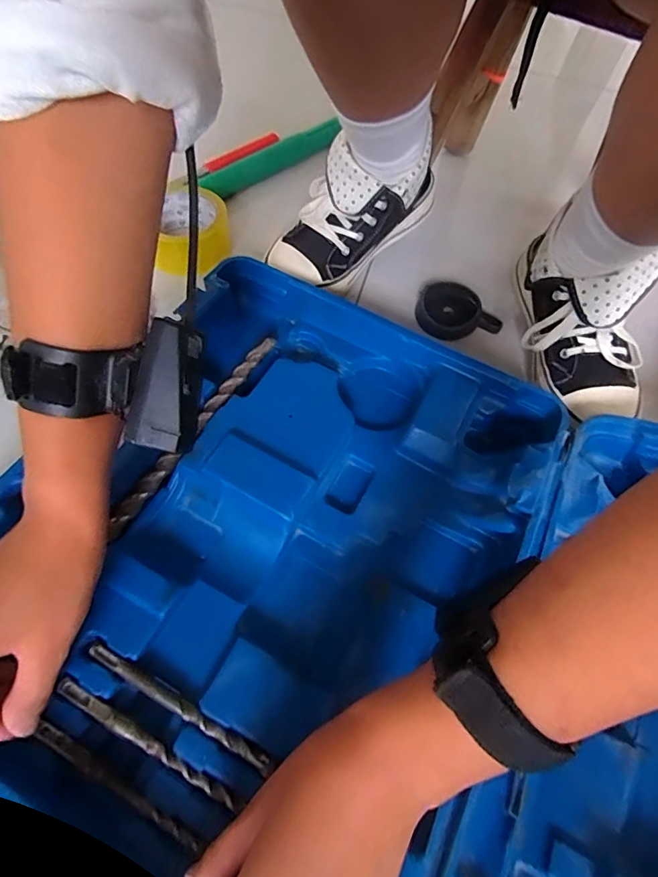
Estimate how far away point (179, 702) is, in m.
0.280
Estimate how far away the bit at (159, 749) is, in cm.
27.3
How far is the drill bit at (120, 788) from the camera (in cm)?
26.2
